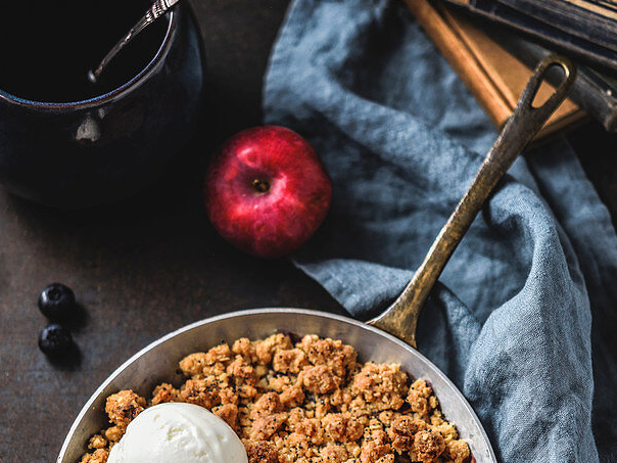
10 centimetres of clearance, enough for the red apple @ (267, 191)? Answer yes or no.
yes

